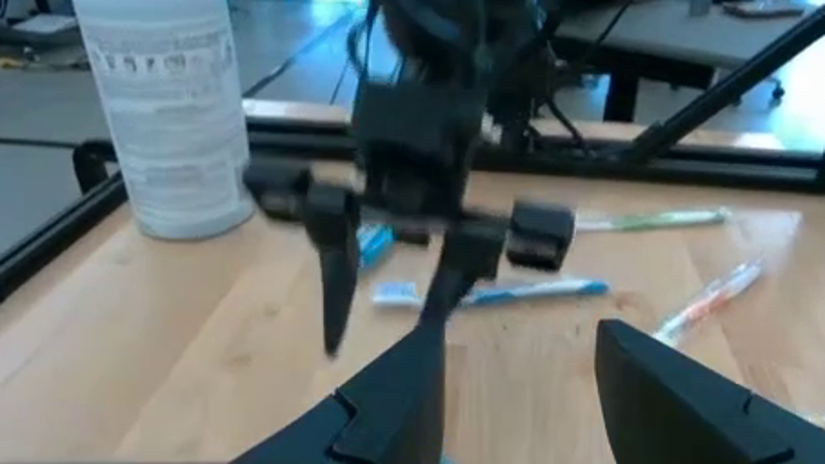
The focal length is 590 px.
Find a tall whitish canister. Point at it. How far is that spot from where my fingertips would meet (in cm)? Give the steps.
Where the fingertips would meet: at (519, 340), depth ≈ 11.0 cm
Tall whitish canister: at (151, 2), depth ≈ 41.2 cm
Ahead = object depth − fingertip depth = 41.2 − 11.0 = 30.2 cm
Right of the fingertips ≈ -23.1 cm
Down from the fingertips ≈ -18.4 cm
Distance = √(ahead² + right² + down²) = √(30.2² + (-23.1)² + (-18.4)²) = 42.2 cm
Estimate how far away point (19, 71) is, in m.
3.451
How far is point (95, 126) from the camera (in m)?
2.817
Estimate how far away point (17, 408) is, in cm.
34.6
